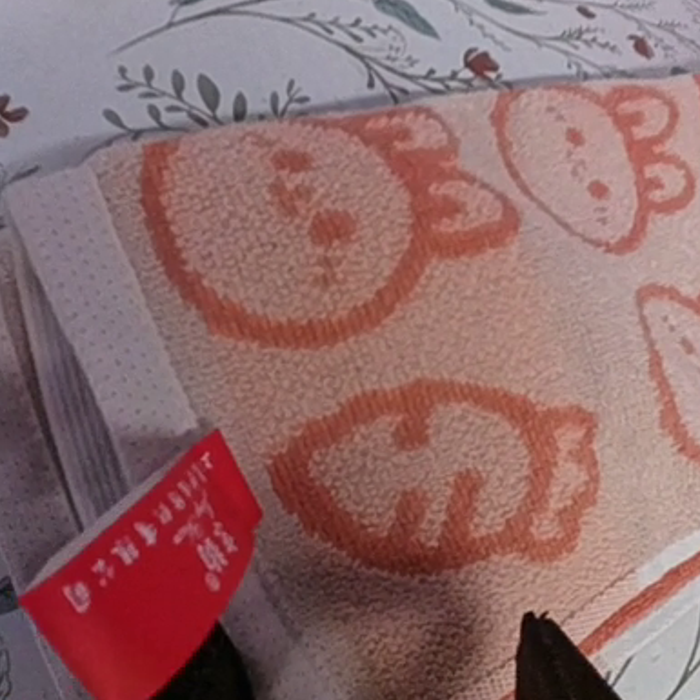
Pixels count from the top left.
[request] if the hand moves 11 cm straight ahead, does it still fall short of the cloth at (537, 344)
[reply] No
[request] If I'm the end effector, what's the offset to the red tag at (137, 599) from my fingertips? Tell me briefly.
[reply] 2.7 cm left, 3.6 cm up and 2.1 cm back to get there.
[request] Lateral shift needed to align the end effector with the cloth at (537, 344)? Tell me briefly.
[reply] Around 3.0 cm right.
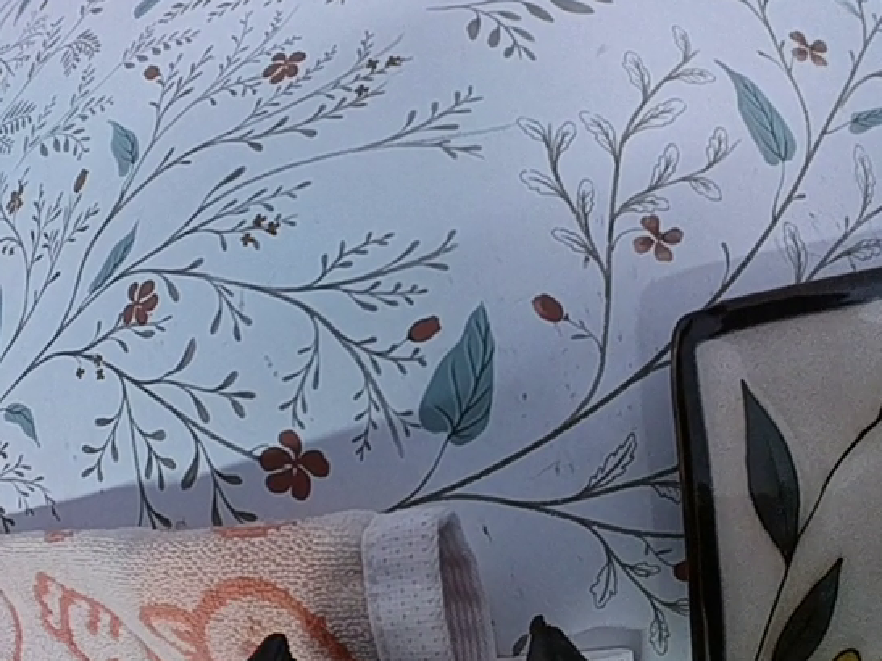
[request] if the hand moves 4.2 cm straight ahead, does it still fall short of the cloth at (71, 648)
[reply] No
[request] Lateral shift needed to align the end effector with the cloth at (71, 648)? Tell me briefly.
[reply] Around 11.3 cm left.
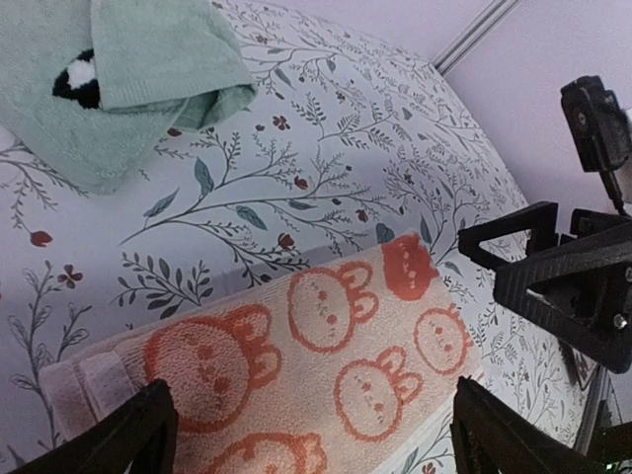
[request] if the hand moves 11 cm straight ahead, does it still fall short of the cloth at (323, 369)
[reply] No
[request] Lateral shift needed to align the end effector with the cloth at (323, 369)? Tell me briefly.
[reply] Around 0.5 cm right.
